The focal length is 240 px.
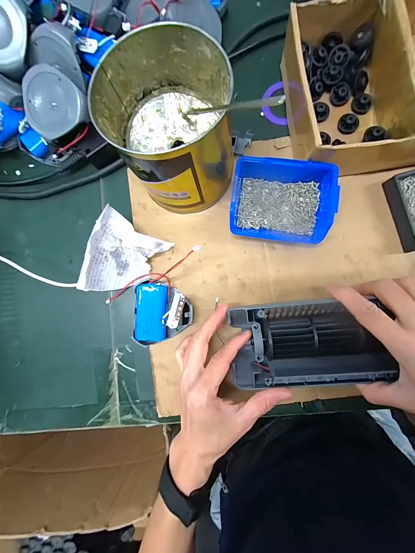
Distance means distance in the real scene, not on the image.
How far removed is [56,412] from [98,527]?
0.372 meters

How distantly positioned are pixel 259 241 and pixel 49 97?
12.07 inches

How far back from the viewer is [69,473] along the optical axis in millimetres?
609

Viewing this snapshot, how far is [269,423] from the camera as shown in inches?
13.77

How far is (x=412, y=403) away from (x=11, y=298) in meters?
0.463

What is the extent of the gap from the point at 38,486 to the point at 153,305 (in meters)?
0.652

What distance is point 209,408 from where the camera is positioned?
229 mm

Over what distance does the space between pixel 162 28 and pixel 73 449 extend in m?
1.078

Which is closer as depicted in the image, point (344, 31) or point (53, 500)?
point (344, 31)

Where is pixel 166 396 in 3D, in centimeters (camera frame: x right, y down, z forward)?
(-5.0, 14.9, 30.1)

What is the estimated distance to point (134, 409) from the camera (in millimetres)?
305

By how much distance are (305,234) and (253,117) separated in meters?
0.177

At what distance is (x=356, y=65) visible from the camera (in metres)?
0.295

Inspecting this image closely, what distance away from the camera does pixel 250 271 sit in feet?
1.004

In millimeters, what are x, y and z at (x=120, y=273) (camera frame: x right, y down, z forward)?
(-111, -4, 310)

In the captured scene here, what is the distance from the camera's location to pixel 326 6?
0.258 meters

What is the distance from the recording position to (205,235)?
314 mm

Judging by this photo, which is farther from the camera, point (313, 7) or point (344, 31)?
point (344, 31)

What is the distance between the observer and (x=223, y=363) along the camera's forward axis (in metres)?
0.239

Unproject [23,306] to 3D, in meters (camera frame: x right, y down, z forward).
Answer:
(-0.255, 0.041, 0.337)

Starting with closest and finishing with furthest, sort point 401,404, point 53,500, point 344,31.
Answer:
point 401,404
point 344,31
point 53,500

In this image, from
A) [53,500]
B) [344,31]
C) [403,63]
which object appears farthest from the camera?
[53,500]
